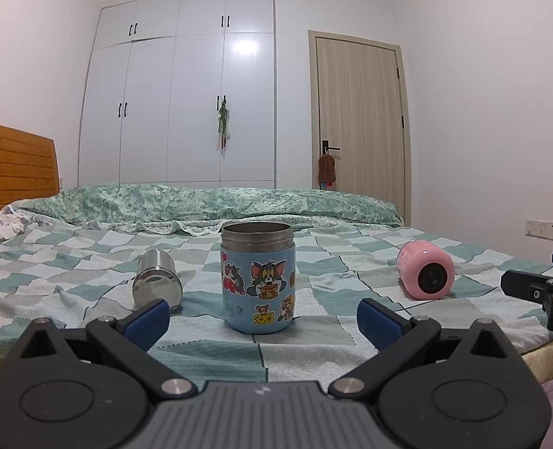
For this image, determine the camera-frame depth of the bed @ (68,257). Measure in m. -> Around 0.59 meters.
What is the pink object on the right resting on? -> The pink object is resting on the checked sheet of the bed.
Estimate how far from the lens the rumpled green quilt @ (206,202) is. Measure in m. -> The depth is 1.18 meters.
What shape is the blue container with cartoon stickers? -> An upright cylinder
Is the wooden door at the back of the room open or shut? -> The wooden door is shut.
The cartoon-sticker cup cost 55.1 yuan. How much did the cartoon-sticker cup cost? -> The cartoon-sticker cup cost 55.1 yuan.
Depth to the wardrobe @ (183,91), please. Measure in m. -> Somewhere near 2.17 meters.
